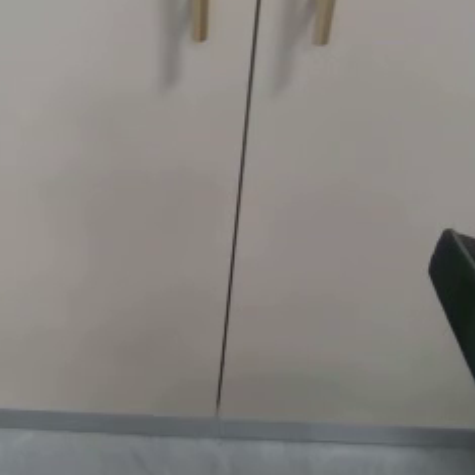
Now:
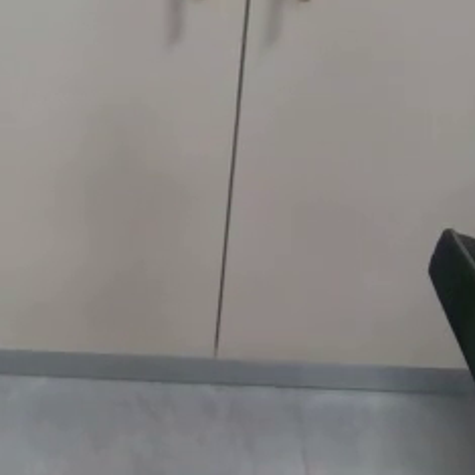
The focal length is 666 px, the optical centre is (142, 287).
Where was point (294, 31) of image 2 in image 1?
[308, 74]
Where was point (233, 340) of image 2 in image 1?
[237, 399]
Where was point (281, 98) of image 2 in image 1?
[293, 147]
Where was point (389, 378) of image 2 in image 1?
[406, 433]
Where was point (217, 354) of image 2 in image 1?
[219, 413]
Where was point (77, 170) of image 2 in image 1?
[61, 224]
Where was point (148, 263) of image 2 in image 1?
[142, 321]
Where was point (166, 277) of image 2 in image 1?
[163, 336]
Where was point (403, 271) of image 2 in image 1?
[427, 330]
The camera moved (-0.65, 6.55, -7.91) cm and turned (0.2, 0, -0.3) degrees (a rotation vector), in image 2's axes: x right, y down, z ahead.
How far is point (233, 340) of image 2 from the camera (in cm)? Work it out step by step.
Same point in image 1: (237, 399)
Lens distortion: small
With the camera's turn undone = (237, 399) rotated by (-0.2, 0, 0.3) degrees = (236, 402)
Disparity in y = 402 - 340 = 62 px
Pixels from centre = 402 - 287 = 115 px
Depth = (focal length * move down - pixels from centre * move ahead) / disparity = (666 * 6.55 - 115 * (-7.91)) / 62 = (4362.3 - (-909.65)) / 62 = 5271.95 / 62 = 85.0 cm
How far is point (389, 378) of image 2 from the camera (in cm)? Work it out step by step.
Same point in image 1: (406, 433)
Lens distortion: small
With the camera's turn undone = (406, 433) rotated by (-0.2, 0, 0.3) degrees = (405, 437)
Disparity in y = 437 - 378 = 59 px
Pixels from centre = 437 - 287 = 150 px
Depth = (focal length * move down - pixels from centre * move ahead) / disparity = (666 * 6.55 - 150 * (-7.91)) / 59 = (4362.3 - (-1186.5)) / 59 = 5548.8 / 59 = 94.0 cm
